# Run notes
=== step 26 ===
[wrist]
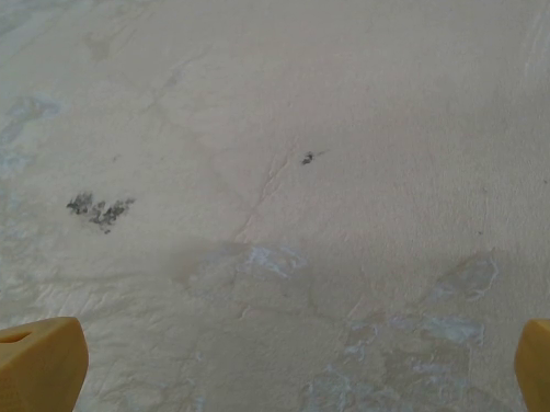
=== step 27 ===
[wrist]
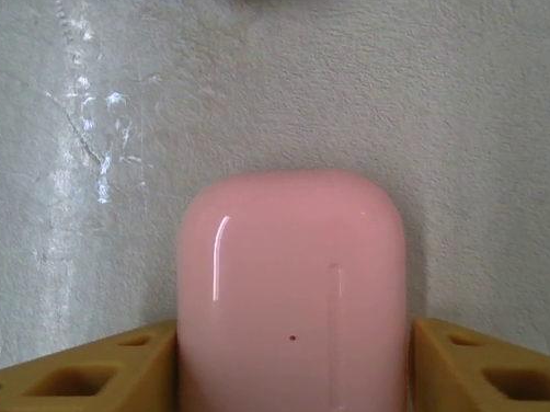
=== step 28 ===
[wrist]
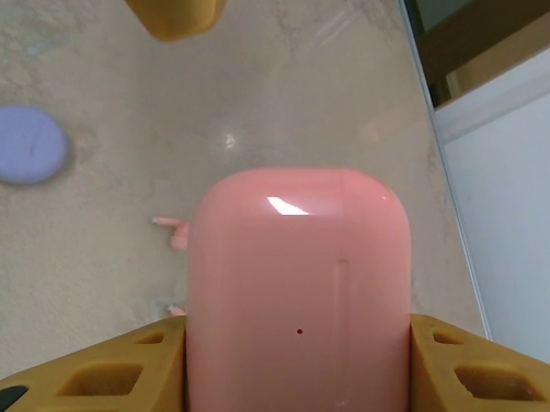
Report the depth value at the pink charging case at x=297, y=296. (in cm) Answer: 7.7
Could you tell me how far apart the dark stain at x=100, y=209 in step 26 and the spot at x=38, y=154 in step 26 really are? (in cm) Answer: 5.8
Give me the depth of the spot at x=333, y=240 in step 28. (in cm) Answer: 7.7
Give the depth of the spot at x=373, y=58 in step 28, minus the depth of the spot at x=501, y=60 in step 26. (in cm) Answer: 34.0
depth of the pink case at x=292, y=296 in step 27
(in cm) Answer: 7.9
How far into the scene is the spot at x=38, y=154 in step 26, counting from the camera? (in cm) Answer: 23.0
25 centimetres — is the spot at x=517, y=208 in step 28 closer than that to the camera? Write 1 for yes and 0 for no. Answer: 0
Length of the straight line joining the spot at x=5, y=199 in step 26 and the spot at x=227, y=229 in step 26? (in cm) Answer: 11.4
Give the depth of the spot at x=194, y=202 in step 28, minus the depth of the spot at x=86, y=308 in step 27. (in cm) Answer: 23.7
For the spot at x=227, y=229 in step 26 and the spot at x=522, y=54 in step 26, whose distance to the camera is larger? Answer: spot at x=522, y=54 in step 26
